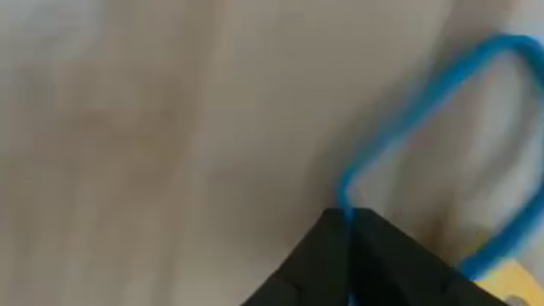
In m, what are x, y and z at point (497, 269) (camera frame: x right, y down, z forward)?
(0.052, 0.027, 0.112)

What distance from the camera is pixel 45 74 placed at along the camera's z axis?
0.090m

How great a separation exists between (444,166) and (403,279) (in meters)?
0.043

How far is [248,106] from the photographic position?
3.81 inches

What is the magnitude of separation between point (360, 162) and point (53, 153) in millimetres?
60

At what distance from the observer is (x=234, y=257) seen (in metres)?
0.107

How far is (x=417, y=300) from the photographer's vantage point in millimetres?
65

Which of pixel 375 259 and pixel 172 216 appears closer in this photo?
pixel 375 259

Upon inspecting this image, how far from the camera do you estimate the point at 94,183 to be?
0.097 meters

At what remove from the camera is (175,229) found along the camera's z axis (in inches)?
4.05

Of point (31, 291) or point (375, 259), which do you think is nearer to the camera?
point (375, 259)

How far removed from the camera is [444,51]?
99mm

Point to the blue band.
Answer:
(535, 156)

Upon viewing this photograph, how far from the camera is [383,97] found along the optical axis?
3.95 inches

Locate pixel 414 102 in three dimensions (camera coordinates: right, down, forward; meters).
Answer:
(0.030, -0.011, 0.102)

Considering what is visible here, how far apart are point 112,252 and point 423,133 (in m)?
0.068

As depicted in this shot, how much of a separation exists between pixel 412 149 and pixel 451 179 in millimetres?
12

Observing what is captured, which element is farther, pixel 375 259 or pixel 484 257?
pixel 484 257
